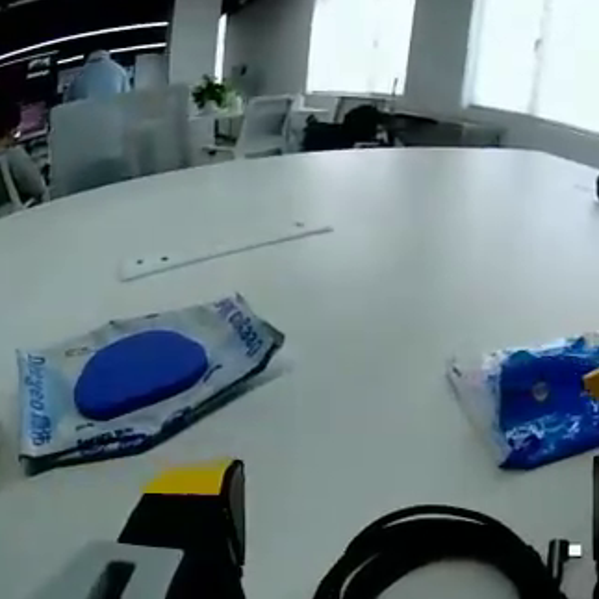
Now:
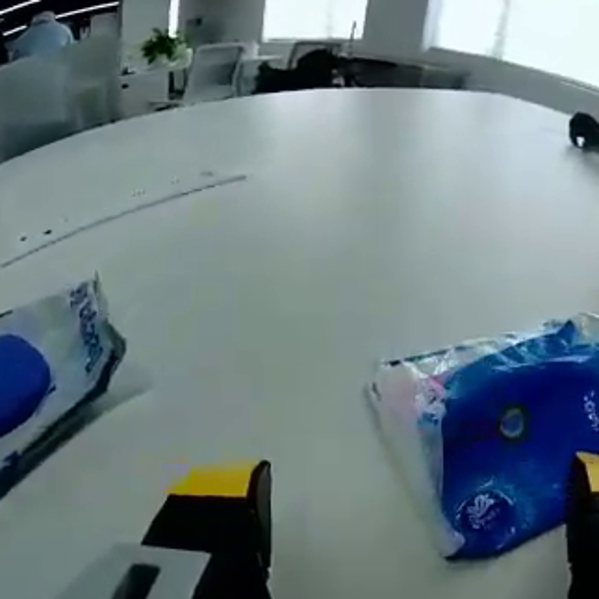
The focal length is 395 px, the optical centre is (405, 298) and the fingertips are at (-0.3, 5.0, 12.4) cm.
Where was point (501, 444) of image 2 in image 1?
[534, 403]
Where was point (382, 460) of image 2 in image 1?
[458, 413]
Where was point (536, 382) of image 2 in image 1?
[556, 368]
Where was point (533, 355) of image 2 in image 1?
[554, 352]
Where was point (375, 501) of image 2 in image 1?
[455, 436]
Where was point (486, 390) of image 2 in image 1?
[523, 370]
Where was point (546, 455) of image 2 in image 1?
[563, 412]
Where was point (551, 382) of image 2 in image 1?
[567, 369]
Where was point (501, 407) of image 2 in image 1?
[533, 381]
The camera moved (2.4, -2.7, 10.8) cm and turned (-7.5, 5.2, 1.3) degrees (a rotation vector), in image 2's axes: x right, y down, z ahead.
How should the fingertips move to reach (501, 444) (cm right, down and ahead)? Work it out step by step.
In image 1: (534, 403)
Lens distortion: significant, but it mostly cancels in the depth
With the camera's turn undone = (534, 403) rotated by (7.5, -5.2, -1.3) degrees = (494, 345)
Parallax in y = 345 − 444 = -99 px
Pixels from centre = 345 − 298 = 47 px
Depth = (focal length × move down − pixels from centre × move ahead) / parallax = (395 × (-2.7) − 47 × 10.8) / (-99) = (-1066.5 − 507.6) / (-99) = -1574.1 / (-99) = 15.9 cm
Right of the camera ≈ 4.2 cm
Down from the camera ≈ 6.3 cm
Offset = (right, down, depth) − fingertips = (4.2, 6.3, 15.9) − (-0.3, 5.0, 12.4) = (4.5, 1.3, 3.5) cm
Between the fingers? no
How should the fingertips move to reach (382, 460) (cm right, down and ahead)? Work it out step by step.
In image 1: (458, 413)
Lens distortion: small
With the camera's turn undone = (458, 413) rotated by (7.5, -5.2, -1.3) degrees = (423, 357)
Parallax in y = 357 − 460 = -103 px
Pixels from centre = 357 − 298 = 59 px
Depth = (focal length × move down − pixels from centre × move ahead) / parallax = (395 × (-2.7) − 59 × 10.8) / (-103) = (-1066.5 − 637.2) / (-103) = -1703.7 / (-103) = 16.5 cm
Right of the camera ≈ -1.0 cm
Down from the camera ≈ 7.3 cm
Offset = (right, down, depth) − fingertips = (-1.0, 7.3, 16.5) − (-0.3, 5.0, 12.4) = (-0.7, 2.3, 4.1) cm
Between the fingers? no
